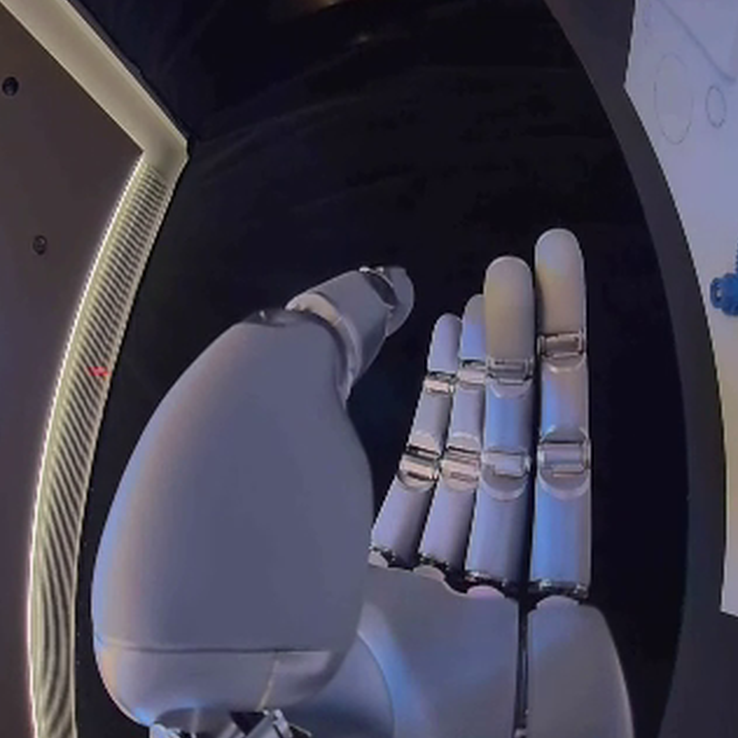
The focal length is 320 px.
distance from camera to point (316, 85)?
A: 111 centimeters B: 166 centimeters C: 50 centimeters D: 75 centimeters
A
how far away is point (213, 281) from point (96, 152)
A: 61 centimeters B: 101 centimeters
B
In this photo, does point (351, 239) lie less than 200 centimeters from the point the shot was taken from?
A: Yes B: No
A
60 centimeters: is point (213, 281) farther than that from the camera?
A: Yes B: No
A
